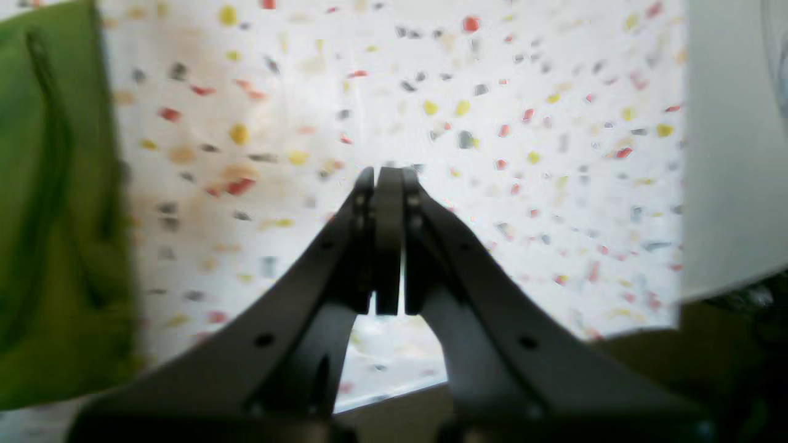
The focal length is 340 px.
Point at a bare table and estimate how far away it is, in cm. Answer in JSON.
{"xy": [493, 153], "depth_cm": 25.9}
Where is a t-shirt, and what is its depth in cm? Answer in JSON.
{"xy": [50, 247], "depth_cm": 18.2}
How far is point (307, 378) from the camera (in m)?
0.065
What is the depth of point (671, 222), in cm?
31.7
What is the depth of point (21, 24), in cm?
17.4
